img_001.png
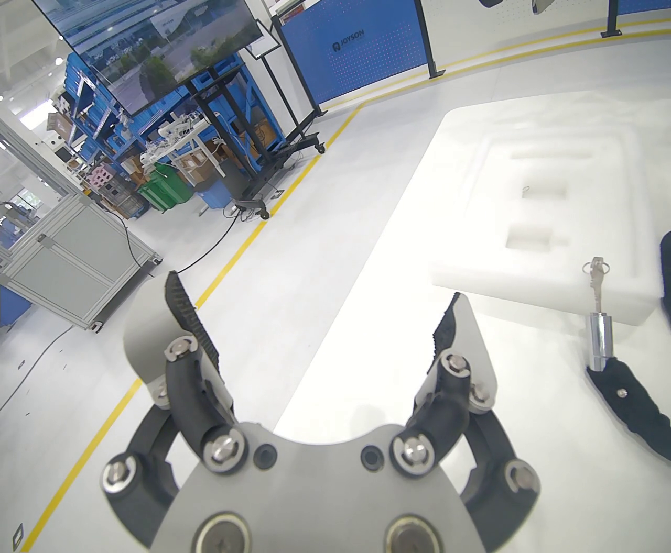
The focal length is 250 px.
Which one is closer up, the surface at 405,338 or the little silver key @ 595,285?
the little silver key @ 595,285
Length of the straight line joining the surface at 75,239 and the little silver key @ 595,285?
3.01 m
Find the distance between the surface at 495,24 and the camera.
1.95 m
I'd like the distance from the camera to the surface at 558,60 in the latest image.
1.67 m
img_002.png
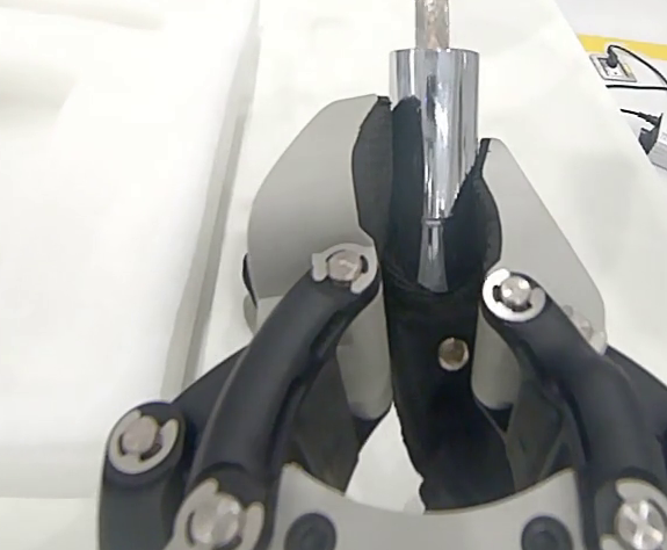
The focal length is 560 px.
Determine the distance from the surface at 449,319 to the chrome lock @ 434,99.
0.04 m
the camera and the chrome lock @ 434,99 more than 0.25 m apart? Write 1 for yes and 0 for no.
0
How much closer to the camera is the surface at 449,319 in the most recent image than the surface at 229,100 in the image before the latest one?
1.90 m
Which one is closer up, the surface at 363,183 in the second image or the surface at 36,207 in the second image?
the surface at 363,183 in the second image
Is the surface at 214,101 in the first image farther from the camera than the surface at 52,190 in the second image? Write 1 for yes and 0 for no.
1
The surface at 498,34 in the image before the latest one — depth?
2.00 m
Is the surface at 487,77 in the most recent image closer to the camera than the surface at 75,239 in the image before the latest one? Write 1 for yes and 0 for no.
1
